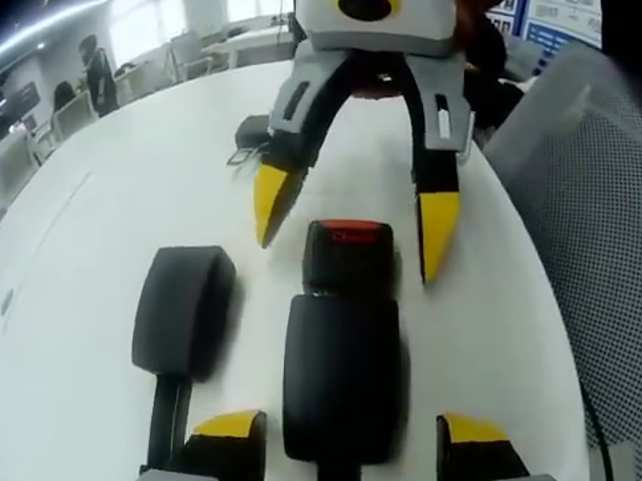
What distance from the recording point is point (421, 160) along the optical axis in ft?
0.45

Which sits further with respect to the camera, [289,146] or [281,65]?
[281,65]

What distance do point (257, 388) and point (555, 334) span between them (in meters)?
0.18

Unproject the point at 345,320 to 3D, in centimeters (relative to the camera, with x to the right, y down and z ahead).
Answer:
(1.0, 3.4, 11.6)

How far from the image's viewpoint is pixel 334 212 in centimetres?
20.5

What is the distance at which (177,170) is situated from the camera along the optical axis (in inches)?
10.95

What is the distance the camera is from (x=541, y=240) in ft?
0.58

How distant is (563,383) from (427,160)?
0.15 m

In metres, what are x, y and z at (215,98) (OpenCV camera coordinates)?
(-0.197, -0.267, 0.448)

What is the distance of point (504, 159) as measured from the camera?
0.770ft

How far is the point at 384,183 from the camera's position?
22.7 centimetres

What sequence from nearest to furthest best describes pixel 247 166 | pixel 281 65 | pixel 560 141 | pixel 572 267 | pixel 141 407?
1. pixel 141 407
2. pixel 572 267
3. pixel 560 141
4. pixel 247 166
5. pixel 281 65

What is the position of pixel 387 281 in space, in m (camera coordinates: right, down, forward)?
(0.034, 0.021, 0.140)

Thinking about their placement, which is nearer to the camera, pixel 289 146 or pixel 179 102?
pixel 289 146

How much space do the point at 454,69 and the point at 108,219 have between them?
0.33 meters

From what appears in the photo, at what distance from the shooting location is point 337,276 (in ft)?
0.46

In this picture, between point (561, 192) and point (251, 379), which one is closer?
point (251, 379)

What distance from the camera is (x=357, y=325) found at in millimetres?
113

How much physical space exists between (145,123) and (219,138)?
10.70 inches

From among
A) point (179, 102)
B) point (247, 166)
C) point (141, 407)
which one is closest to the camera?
point (141, 407)

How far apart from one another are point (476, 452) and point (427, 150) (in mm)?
135

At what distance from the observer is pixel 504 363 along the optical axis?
119mm

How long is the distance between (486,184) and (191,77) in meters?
2.75
